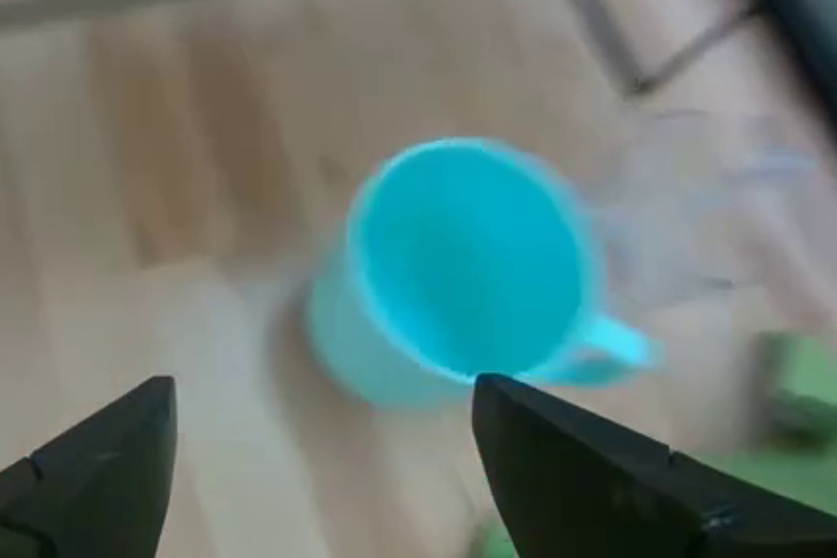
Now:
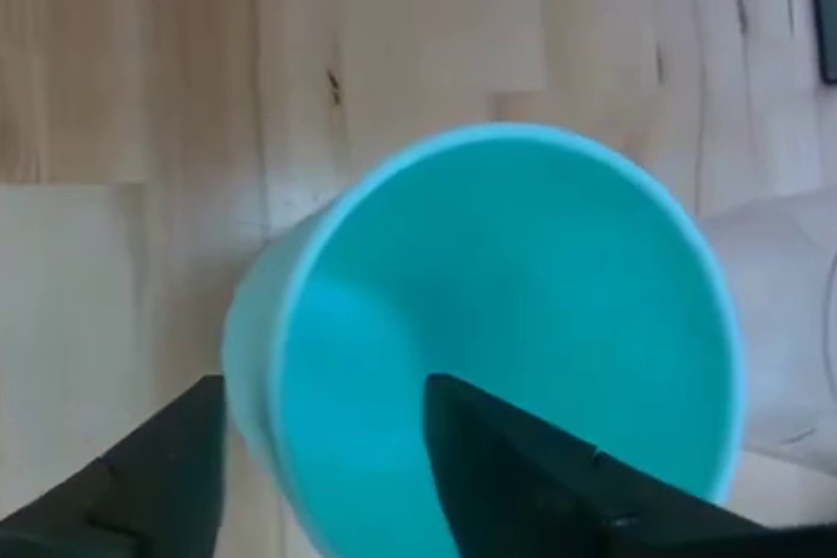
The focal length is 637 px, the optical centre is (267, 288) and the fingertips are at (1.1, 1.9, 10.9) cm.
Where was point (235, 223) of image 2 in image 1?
[290, 272]
